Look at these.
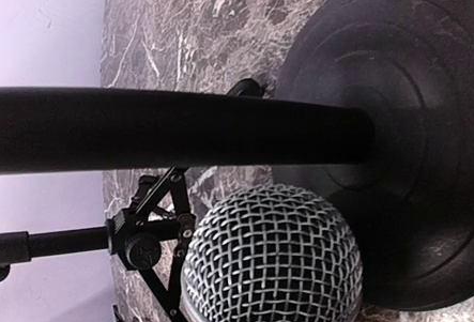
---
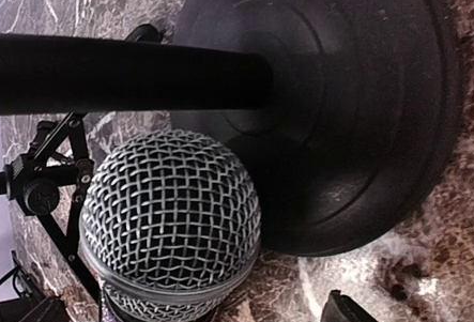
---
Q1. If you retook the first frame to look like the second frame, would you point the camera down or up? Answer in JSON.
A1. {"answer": "down"}

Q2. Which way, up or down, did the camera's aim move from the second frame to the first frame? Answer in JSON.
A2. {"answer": "up"}

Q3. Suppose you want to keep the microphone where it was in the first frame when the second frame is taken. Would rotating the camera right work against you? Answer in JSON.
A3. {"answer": "yes"}

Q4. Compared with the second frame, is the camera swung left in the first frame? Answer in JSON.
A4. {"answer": "yes"}

